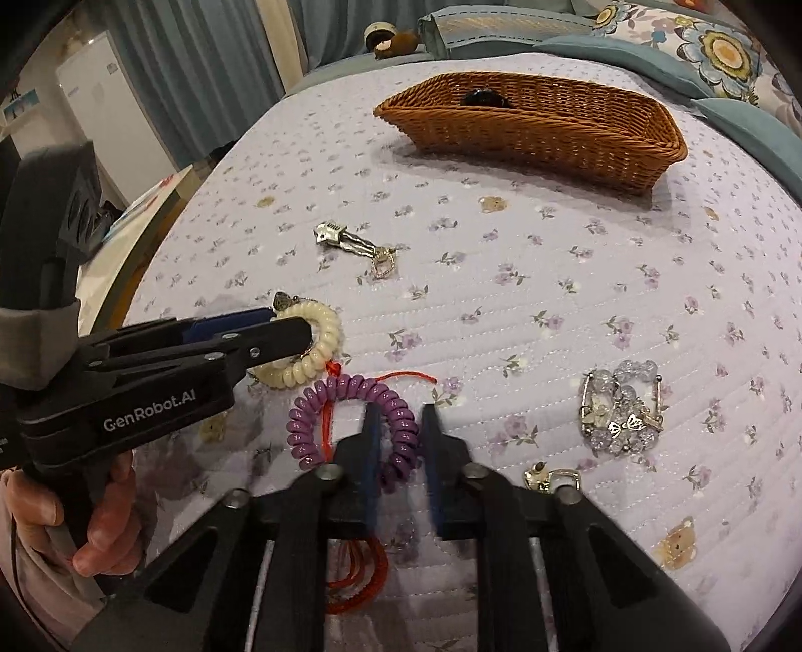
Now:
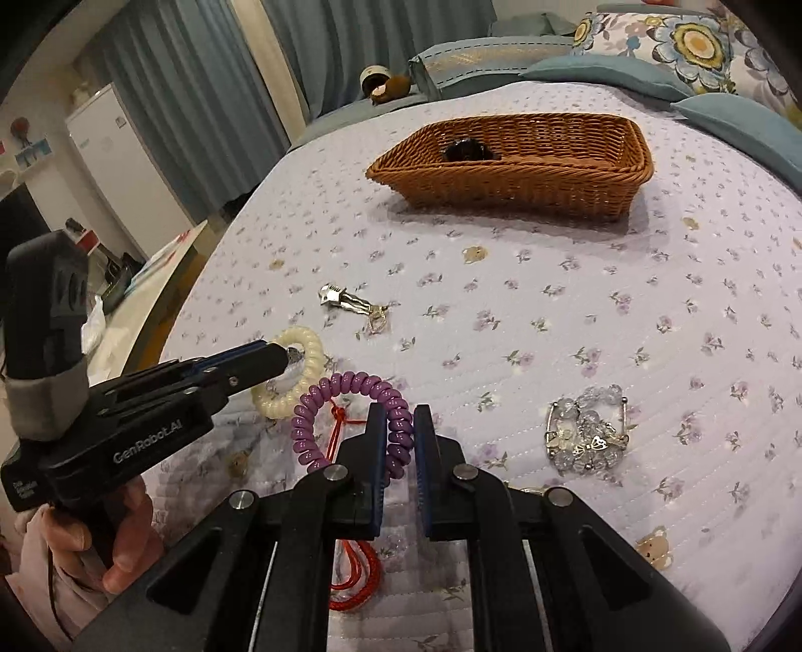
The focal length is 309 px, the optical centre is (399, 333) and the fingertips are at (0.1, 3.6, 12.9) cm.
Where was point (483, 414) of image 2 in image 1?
[509, 380]
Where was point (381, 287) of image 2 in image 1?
[386, 229]
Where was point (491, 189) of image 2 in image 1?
[512, 141]
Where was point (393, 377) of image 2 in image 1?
[402, 331]
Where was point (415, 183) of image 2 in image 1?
[429, 125]
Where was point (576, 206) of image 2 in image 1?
[601, 172]
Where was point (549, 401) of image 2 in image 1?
[581, 371]
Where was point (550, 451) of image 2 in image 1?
[585, 428]
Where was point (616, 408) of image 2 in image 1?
[649, 386]
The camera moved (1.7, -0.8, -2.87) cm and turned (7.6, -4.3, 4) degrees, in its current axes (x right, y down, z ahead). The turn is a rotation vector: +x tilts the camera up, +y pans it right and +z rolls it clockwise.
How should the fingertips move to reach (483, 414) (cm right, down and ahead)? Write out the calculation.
Same point in image 1: (509, 380)
Lens distortion: small
With the camera's turn undone = (509, 380) rotated by (-7.6, 4.3, -4) degrees = (544, 416)
Parallax in x = 544 - 483 = 61 px
Pixels from centre = 544 - 399 = 145 px
Depth = (focal length * move right - pixels from centre * move ahead) / parallax = (309 * 1.7 - 145 * (-2.87)) / 61 = (525.3 - (-416.15)) / 61 = 941.45 / 61 = 15.4 cm
Right of the camera ≈ 4.4 cm
Down from the camera ≈ 4.2 cm
Offset = (right, down, depth) - fingertips = (4.4, 4.2, 15.4) - (0.1, 3.6, 12.9) = (4.3, 0.6, 2.5) cm
Between the fingers? no
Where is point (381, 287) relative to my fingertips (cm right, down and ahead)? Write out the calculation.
Same point in image 1: (386, 229)
Lens distortion: small
With the camera's turn undone = (386, 229) rotated by (-7.6, 4.3, -4) degrees = (404, 273)
Parallax in x = 404 - 381 = 23 px
Pixels from centre = 404 - 399 = 5 px
Depth = (focal length * move right - pixels from centre * move ahead) / parallax = (309 * 1.7 - 5 * (-2.87)) / 23 = (525.3 - (-14.35)) / 23 = 539.65 / 23 = 23.5 cm
Right of the camera = (x - centre x) * depth / focal length = (381 - 399) * 23.5 / 309 = -1.4 cm
Down from the camera = (y - centre y) * depth / focal length = (287 - 333) * 23.5 / 309 = -3.5 cm
Offset = (right, down, depth) - fingertips = (-1.4, -3.5, 23.5) - (0.1, 3.6, 12.9) = (-1.5, -7.1, 10.6) cm
Between the fingers? no
